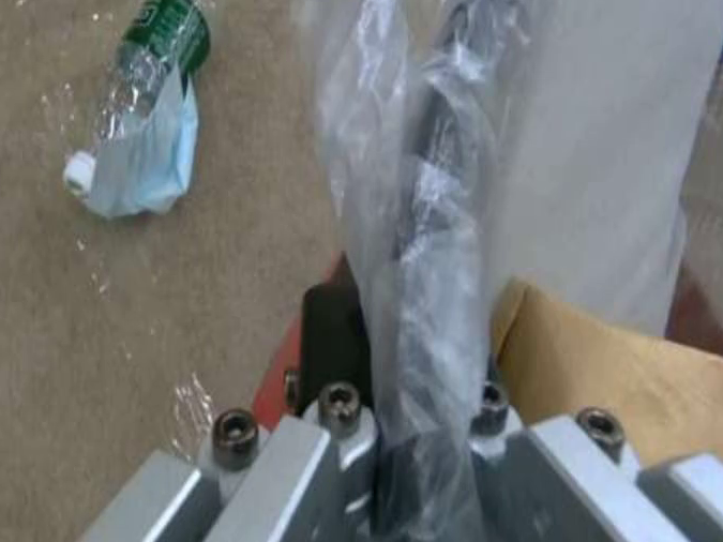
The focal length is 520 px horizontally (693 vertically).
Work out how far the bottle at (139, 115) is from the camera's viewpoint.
38.4 cm

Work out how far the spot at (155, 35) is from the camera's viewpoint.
41.1 cm

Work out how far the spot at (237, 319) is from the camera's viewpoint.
42.1 cm

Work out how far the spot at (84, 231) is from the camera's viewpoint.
40.5 cm

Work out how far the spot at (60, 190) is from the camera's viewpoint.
41.0 cm

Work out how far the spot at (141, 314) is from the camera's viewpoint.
40.0 cm

